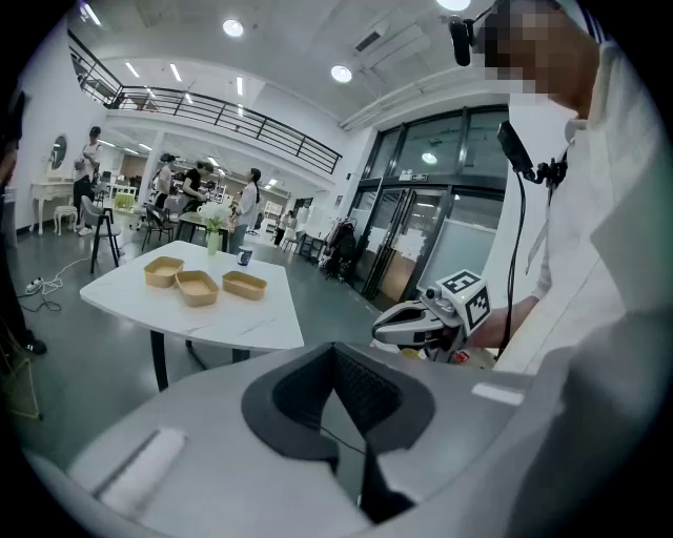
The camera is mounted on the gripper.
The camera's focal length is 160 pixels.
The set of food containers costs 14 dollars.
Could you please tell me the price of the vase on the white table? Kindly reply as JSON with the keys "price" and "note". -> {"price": null, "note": "The price cannot be told from the photo."}
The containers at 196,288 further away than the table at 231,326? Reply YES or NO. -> YES
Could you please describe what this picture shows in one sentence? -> A fisheye view from a gripper shows a bright indoor space with a white table holding three light-brown containers, a person in a light-coloured top nearby on the right, and several other people in the background beneath a railed upper level.
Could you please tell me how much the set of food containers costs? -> The set of food containers costs 14 dollars.
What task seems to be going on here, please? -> Possibly handling items with hand-held grippers.
